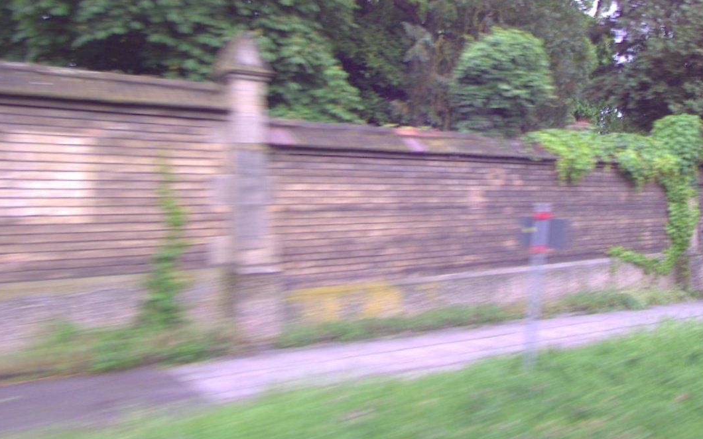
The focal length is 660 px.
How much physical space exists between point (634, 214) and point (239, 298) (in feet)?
24.4

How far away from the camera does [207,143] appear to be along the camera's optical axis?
6.93 meters

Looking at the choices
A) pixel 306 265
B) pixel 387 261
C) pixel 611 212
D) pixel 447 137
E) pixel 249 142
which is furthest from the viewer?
pixel 611 212

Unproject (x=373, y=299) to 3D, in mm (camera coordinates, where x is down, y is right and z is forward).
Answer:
(941, 285, 8004)

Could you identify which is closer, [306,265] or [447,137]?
[306,265]

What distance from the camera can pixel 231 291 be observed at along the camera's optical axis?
22.8 feet

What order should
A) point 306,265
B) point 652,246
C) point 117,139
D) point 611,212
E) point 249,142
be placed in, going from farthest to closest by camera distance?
point 652,246 > point 611,212 > point 306,265 > point 249,142 > point 117,139

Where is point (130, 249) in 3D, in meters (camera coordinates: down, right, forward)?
(0.28, -2.09, 6.51)

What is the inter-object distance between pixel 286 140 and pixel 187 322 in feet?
6.93

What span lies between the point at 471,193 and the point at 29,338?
549 centimetres

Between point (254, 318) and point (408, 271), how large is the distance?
2319 mm

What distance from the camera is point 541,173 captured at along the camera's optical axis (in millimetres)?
9748

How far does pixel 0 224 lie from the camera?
5.93 meters

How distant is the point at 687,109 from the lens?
11747mm

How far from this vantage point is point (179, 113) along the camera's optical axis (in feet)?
22.1

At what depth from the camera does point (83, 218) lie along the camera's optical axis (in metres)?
6.30

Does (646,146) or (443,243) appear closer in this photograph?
(443,243)

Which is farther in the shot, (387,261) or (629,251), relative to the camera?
(629,251)

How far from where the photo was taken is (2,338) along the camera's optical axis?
589 cm

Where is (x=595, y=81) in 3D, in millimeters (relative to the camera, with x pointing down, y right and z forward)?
(-3146, 5784, 15102)

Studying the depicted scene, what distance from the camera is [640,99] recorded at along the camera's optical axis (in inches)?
527

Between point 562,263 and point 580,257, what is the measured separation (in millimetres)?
481

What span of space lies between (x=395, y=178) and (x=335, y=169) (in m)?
0.88
